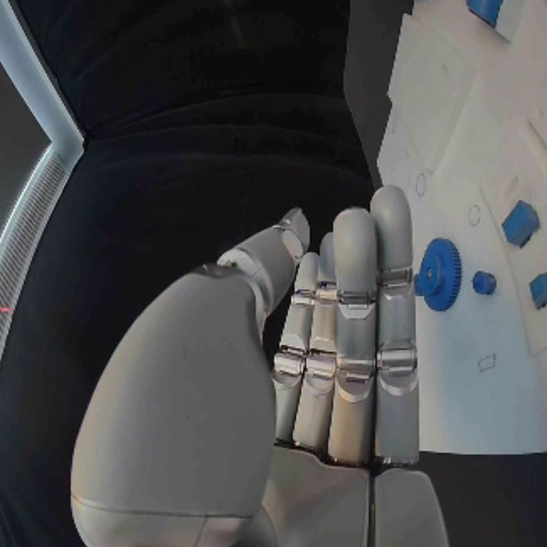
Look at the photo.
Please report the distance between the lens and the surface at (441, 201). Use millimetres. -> 214
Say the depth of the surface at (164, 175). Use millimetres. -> 894
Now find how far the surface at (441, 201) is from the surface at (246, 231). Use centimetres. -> 59.2
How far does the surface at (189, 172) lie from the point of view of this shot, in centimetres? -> 88.1
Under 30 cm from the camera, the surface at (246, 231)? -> no
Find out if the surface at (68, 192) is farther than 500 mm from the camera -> yes
